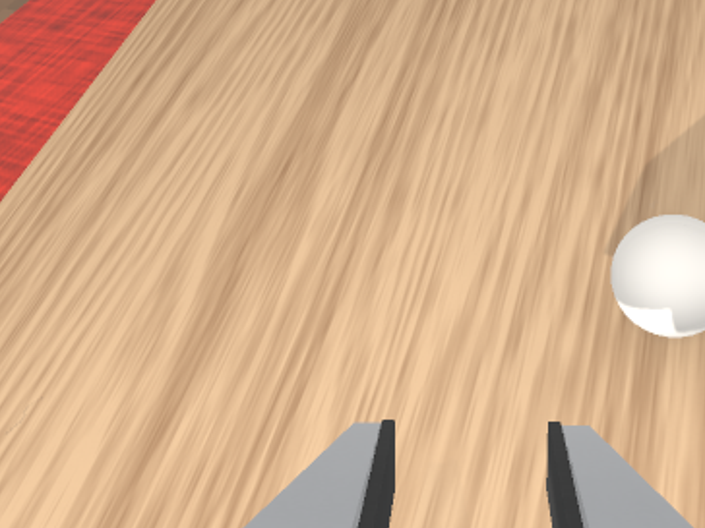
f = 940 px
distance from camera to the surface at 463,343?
About 0.190 m.

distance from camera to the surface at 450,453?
About 0.175 m.

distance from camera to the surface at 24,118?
About 0.299 m.

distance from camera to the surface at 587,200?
About 0.206 m.

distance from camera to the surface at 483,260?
About 0.203 m.

